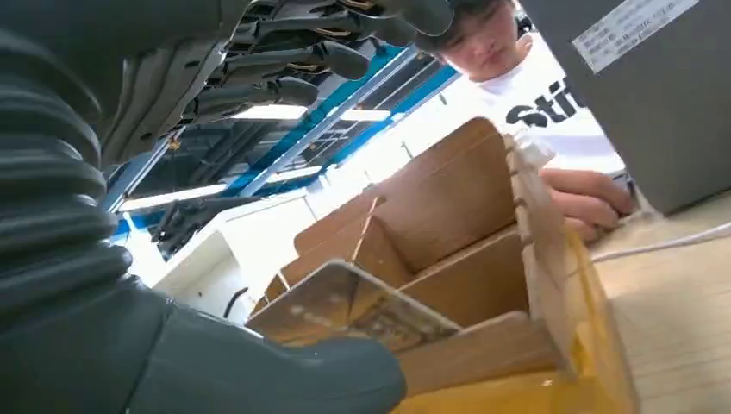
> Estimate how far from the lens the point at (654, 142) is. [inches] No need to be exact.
11
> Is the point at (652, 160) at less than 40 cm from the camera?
Yes.
